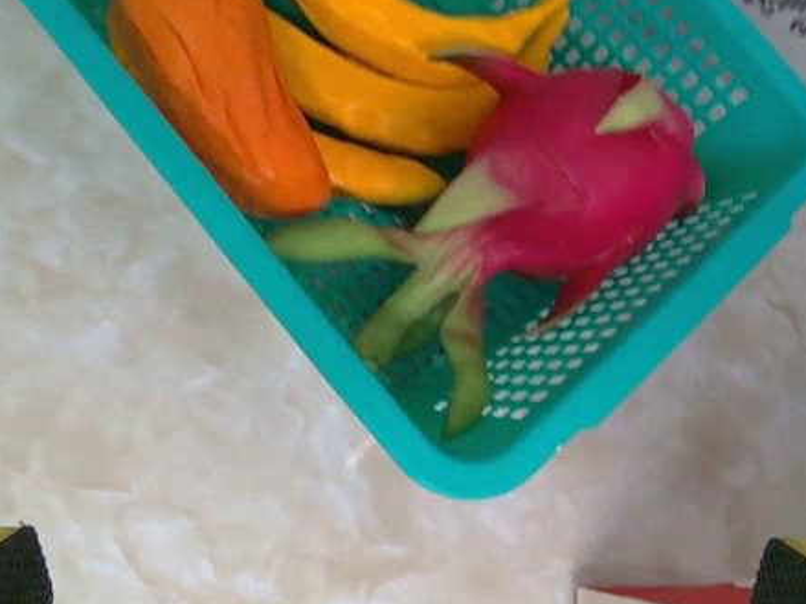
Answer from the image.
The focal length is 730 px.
If this image were projected onto a thin translucent screen, which side of the dragon fruit located at column 573, row 190 would the orange fruit located at column 206, row 43 seem to be on, right or left, to someone standing beside the projector?
Answer: Left
Which way, right or left in the camera's view, would the dragon fruit located at column 573, row 190 move if kicked on the side turned toward the orange fruit located at column 206, row 43?
Answer: Right
